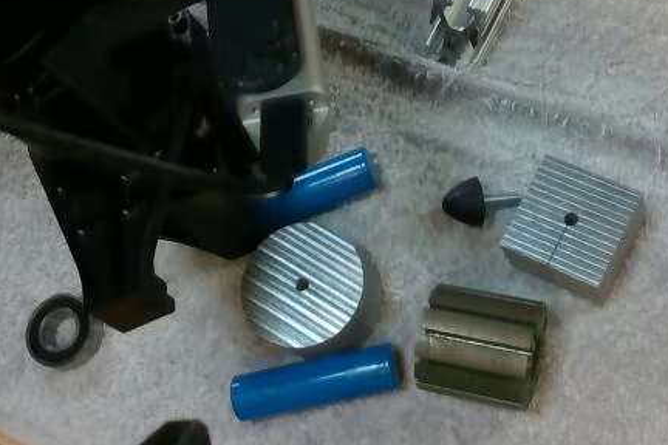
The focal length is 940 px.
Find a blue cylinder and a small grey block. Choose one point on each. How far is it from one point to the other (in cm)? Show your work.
Blue cylinder: pixel (345, 376), depth: about 35.4 cm
Small grey block: pixel (571, 230), depth: about 33.9 cm
Difference in the image plane: about 9.9 cm
Depth difference = 35.4 - 33.9 = 1.5 cm
Total distance = sqrt(difference in the image plane^2 + depth difference^2) = sqrt(9.9^2 + 1.5^2) = 10.0 cm
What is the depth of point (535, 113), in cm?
38.5
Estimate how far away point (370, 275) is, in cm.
35.9
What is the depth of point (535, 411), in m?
0.35
